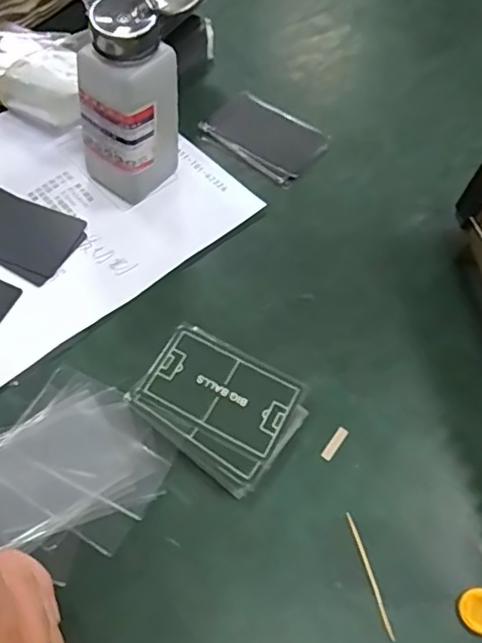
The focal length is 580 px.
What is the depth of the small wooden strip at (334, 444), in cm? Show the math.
Endpoints: (345, 428), (323, 459)
Physical size ≈ 2.2 cm
Apparent size = √((345 − 323)² + (459 − 428)²) = 38 px
Distance from the camera = focal length × physical size ÷ apparent size = 580 × 2.2 ÷ 38 = 33.6 cm
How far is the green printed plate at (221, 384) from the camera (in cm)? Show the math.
Endpoints: (158, 355), (284, 425)
Physical size ≈ 8.6 cm
Apparent size = √((284 − 158)² + (425 − 355)²) = 144 px
Distance from the camera = focal length × physical size ÷ apparent size = 580 × 8.6 ÷ 144 = 34.6 cm
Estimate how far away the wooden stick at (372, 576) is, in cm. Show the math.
Endpoints: (348, 512), (393, 641)
Physical size ≈ 7.1 cm
Apparent size = √((393 − 348)² + (641 − 512)²) = 137 px
Distance from the camera = focal length × physical size ÷ apparent size = 580 × 7.1 ÷ 137 = 30.1 cm
